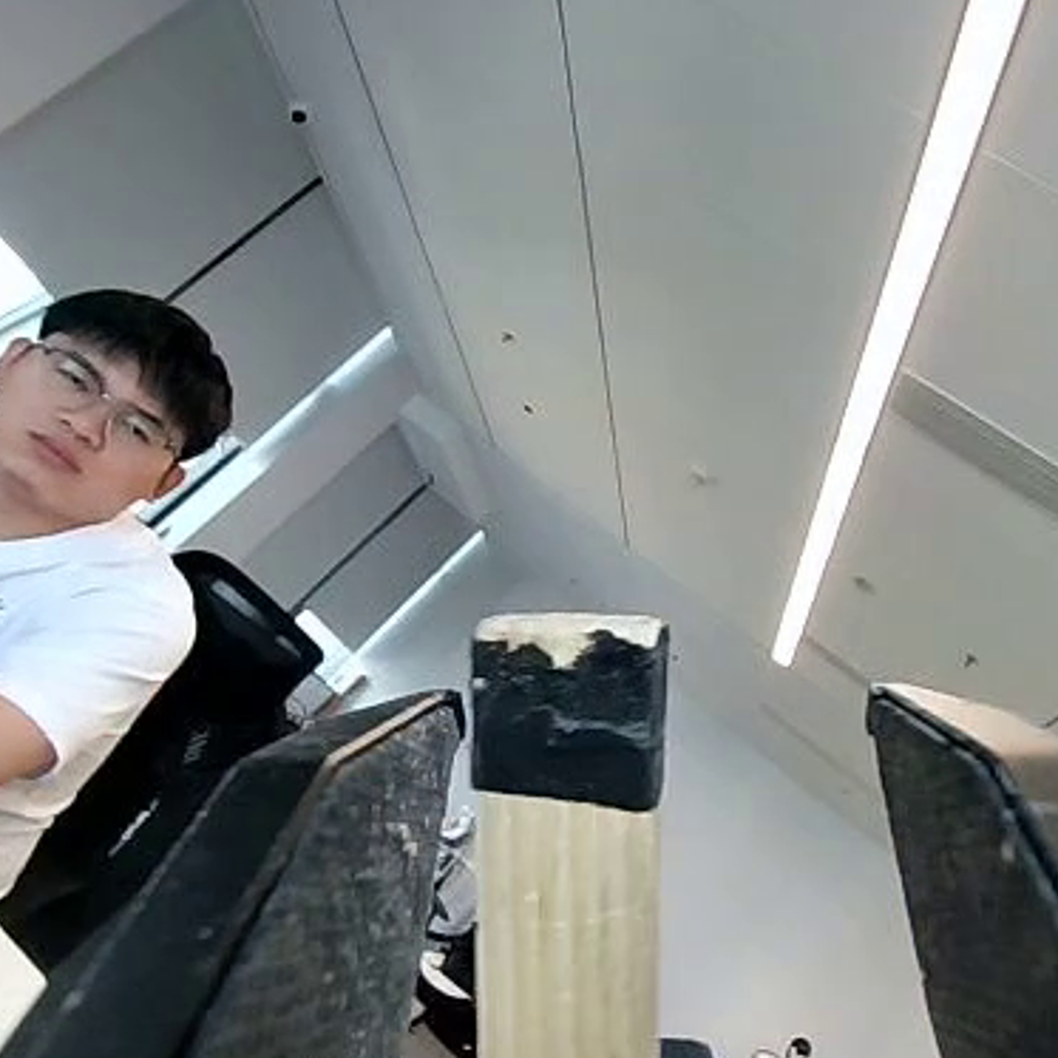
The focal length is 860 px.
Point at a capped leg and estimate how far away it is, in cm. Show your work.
Position in the image: (568, 914)
Edge pixels: (477, 947), (659, 947)
Size in pixels = 659 - 477 = 182 px
Actual size ≈ 2.3 cm
Distance from the camera = focal length × actual size / size in pixels = 860 × 2.3 / 182 = 10.9 cm
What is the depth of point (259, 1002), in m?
0.06
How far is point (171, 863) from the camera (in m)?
0.06
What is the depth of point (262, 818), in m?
0.07
